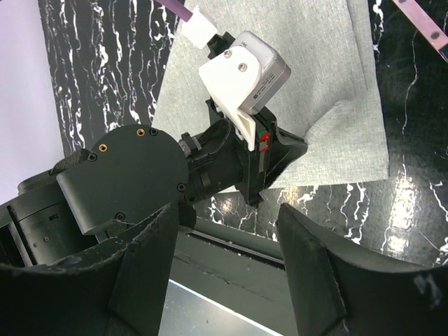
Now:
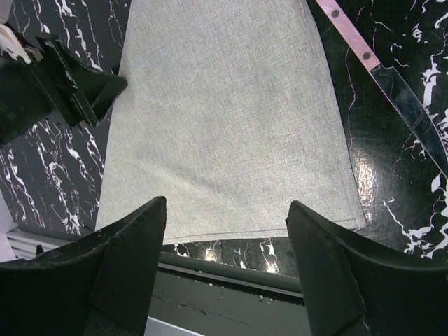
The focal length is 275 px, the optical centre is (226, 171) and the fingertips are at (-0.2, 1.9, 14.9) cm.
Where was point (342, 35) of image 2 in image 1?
[409, 18]
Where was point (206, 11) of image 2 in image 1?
out of view
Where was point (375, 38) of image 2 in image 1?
[446, 20]
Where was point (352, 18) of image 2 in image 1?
[421, 2]
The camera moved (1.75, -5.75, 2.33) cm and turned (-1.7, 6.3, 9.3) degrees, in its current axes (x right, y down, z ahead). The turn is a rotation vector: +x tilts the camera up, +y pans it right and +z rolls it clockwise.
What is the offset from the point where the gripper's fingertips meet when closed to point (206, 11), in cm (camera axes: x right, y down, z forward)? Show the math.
In image 1: out of view, so can't triangulate
Estimated depth ≈ 29.2 cm
Right of the camera = (x - centre x) · depth / focal length = (206 - 226) · 29.2 / 275 = -2.1 cm
Down from the camera = (y - centre y) · depth / focal length = (11 - 171) · 29.2 / 275 = -17.0 cm
Offset = (right, down, depth) - fingertips = (-2.1, -17.0, 29.2) - (-0.2, 1.9, 14.9) = (-1.9, -18.9, 14.3) cm
Between the fingers? no
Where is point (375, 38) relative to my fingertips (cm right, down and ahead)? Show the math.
In image 1: (446, 20)
Lens distortion: small
Without the rotation = (446, 20) rotated by (1.7, -6.3, -9.3) degrees = (378, -9)
Shift in y = -9 - 38 = -47 px
Pixels from centre = -9 - 171 = -180 px
Depth = (focal length · move down - pixels from centre · move ahead) / shift = (275 · (-5.75) - (-180) · 2.33) / (-47) = (-1581.25 - (-419.4)) / (-47) = -1161.85 / (-47) = 24.7 cm
Right of the camera ≈ 13.6 cm
Down from the camera ≈ -12.1 cm
Offset = (right, down, depth) - fingertips = (13.6, -12.1, 24.7) - (-0.2, 1.9, 14.9) = (13.8, -14.0, 9.8) cm
Between the fingers? no
